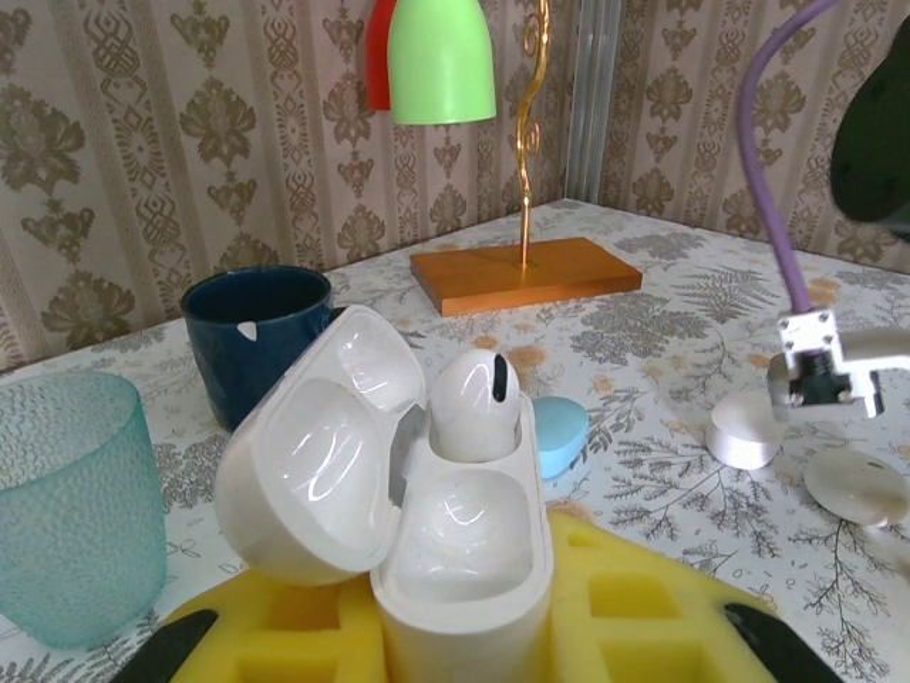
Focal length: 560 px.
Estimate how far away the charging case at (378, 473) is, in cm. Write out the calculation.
Real size: about 3.8 cm
Edges: (272, 391), (548, 605)
Size in pixels = sqrt((548 - 272)^2 + (605 - 391)^2) = 349 px
Distance from the camera = focal length * real size / size in pixels = 560 * 3.8 / 349 = 6.1 cm
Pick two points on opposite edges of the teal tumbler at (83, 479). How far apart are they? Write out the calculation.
Real size: about 11.3 cm
Edges: (83, 372), (83, 646)
Size in pixels = 646 - 372 = 274 px
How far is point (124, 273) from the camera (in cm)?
47.1
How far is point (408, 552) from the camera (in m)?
0.064
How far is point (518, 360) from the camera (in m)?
0.441
